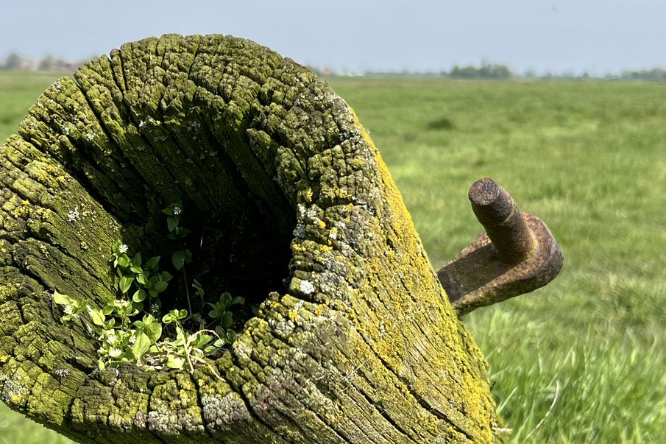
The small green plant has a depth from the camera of 387 millimetres.
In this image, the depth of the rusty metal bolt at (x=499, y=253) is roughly 421 millimetres.
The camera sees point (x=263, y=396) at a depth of 316 millimetres.
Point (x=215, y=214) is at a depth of 427 millimetres.
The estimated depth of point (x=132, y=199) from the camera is 421 millimetres.
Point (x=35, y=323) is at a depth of 363 millimetres.
